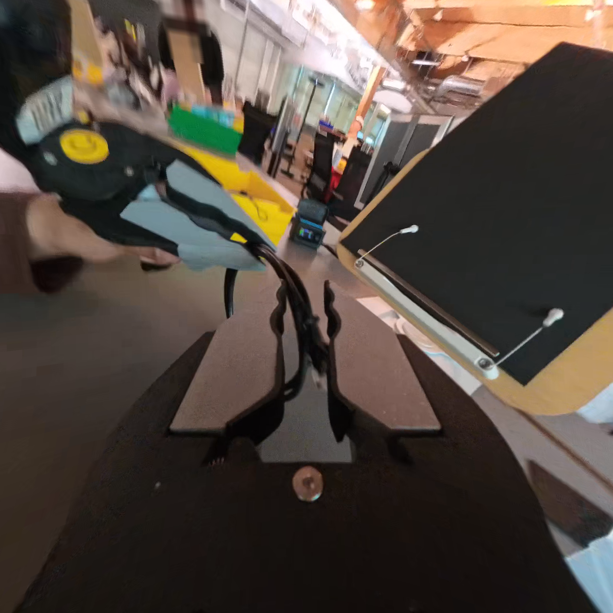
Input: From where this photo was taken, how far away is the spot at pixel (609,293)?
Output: It's about 25.4 cm away.
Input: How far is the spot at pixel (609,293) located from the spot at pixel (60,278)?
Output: That's roughly 55.3 cm.
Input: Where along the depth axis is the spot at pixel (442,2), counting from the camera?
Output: Maybe 356.0 cm.
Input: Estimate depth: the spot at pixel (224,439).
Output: Depth: 6.2 cm.
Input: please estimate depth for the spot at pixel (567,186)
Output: The camera is 30.3 cm from the spot at pixel (567,186).
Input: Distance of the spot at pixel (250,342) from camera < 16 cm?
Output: Yes.
